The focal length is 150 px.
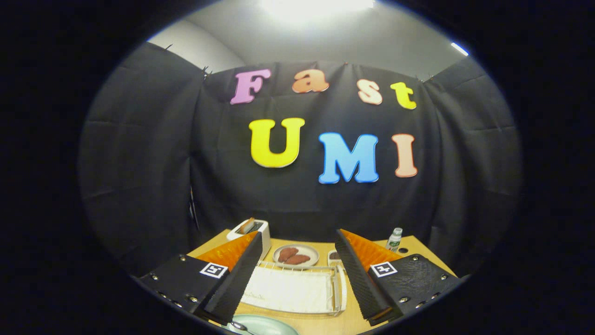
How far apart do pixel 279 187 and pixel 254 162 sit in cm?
21.4

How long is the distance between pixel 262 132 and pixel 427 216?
4.160 ft

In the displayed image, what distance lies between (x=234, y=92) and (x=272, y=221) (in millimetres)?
1002

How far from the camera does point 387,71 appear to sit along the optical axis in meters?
0.817

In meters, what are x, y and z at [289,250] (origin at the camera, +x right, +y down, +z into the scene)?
(-0.055, 0.399, 0.609)

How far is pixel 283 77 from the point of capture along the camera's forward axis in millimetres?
844

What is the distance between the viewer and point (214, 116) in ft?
2.718

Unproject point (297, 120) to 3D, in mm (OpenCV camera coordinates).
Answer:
(-25, -348, 829)

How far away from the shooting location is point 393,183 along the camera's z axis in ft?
2.602

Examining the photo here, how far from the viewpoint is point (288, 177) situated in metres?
0.816

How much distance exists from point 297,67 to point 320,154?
2.511ft

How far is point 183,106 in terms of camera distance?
667 millimetres

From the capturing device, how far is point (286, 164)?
82.0cm

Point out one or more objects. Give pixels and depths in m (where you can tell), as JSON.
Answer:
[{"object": "white boxy toaster", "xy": [265, 236], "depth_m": 0.584}, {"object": "small clear bottle", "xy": [394, 239]}]

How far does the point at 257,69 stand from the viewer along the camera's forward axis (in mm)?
847
